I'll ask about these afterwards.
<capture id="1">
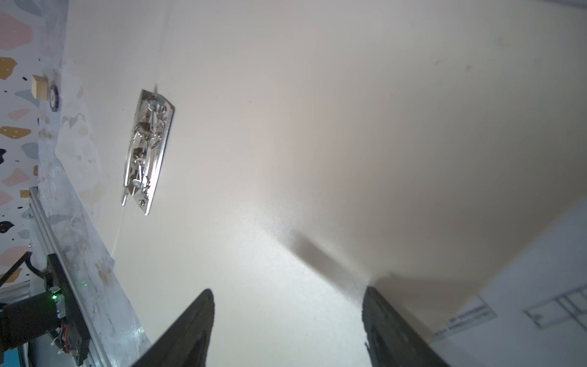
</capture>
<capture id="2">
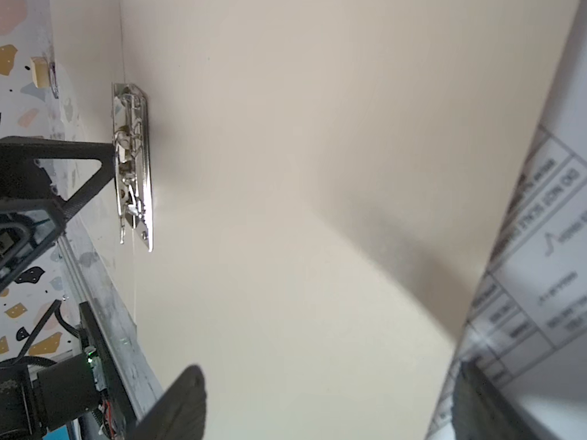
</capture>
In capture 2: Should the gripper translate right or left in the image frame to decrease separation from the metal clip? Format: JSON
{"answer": "left"}

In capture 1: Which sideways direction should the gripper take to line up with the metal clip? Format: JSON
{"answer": "left"}

